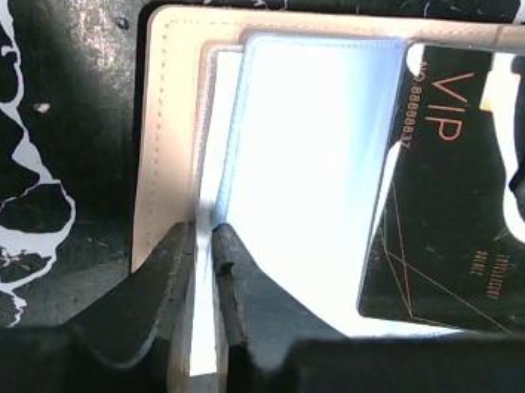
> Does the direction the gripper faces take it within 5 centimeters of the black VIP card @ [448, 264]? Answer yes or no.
No
